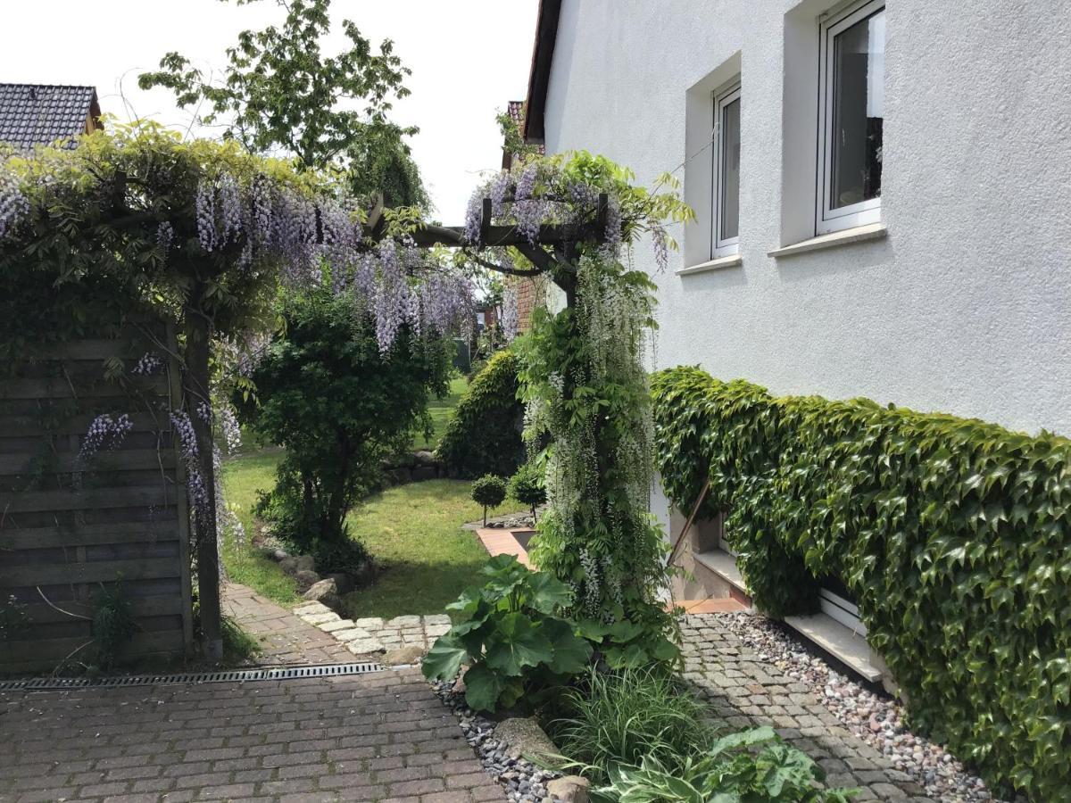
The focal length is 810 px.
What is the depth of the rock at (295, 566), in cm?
818.8
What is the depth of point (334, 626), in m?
5.773
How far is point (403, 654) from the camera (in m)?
5.023
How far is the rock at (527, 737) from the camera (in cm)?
369.3
